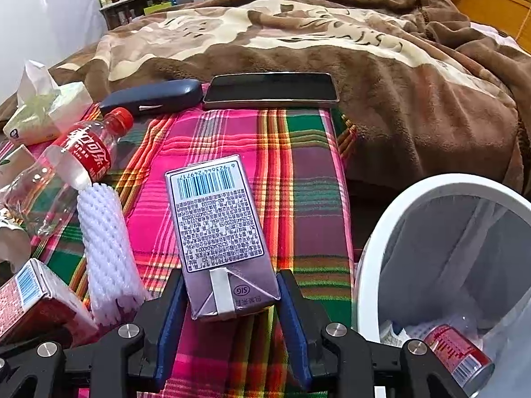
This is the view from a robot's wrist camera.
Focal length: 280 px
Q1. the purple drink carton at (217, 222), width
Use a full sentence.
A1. The estimated width of the purple drink carton at (217, 222) is 3.5 centimetres.

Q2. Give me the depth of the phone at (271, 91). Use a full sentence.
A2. The camera is separated from the phone at (271, 91) by 29.7 centimetres.

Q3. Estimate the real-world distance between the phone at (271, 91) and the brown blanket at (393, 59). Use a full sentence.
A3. The estimated distance from the brown blanket at (393, 59) to the phone at (271, 91) is 36.9 centimetres.

